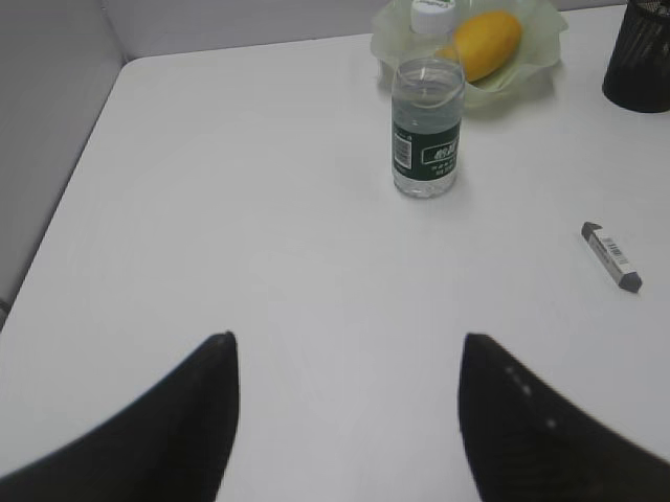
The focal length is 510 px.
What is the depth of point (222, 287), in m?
0.431
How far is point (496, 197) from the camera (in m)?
0.468
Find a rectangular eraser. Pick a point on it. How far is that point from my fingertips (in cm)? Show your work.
Where the fingertips would meet: at (346, 384), depth ~ 12.0 cm
Rectangular eraser: at (610, 255), depth ~ 39.8 cm
Ahead = object depth - fingertip depth = 39.8 - 12.0 = 27.8 cm
Right of the fingertips ~ 20.8 cm
Down from the fingertips ~ -1.7 cm
Distance = sqrt(ahead**2 + right**2 + down**2) = sqrt(27.8**2 + 20.8**2 + (-1.7)**2) = 34.8 cm
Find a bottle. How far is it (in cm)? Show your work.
Location: (429, 84)
Opposite edges: (392, 98), (463, 98)
Apparent span = 463 - 392 = 71 px
Real span ~ 5.6 cm
Depth = focal length * real span / apparent span = 510 * 5.6 / 71 = 40.2 cm
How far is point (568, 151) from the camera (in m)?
0.499
